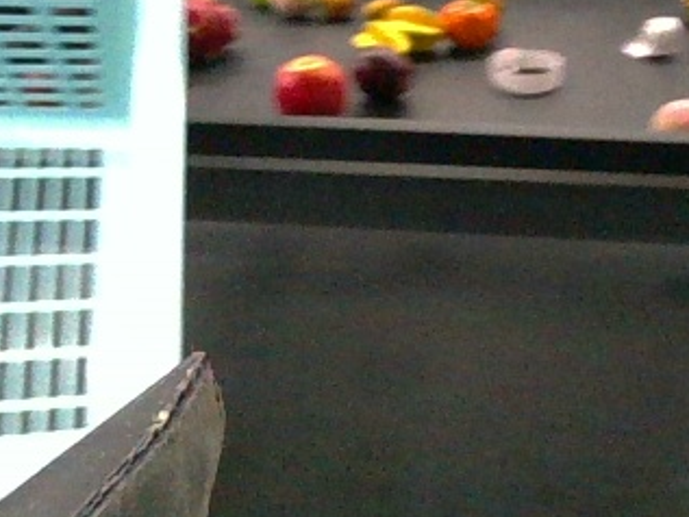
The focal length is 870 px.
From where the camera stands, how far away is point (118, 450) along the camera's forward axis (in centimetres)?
8.7

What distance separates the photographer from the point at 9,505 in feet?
0.269

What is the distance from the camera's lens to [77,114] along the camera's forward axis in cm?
50.9

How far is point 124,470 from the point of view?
3.36 inches

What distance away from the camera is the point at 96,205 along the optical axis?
1.678 feet

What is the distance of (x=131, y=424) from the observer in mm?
91

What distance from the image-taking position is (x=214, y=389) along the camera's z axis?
10.5 centimetres

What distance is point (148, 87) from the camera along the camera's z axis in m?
0.349
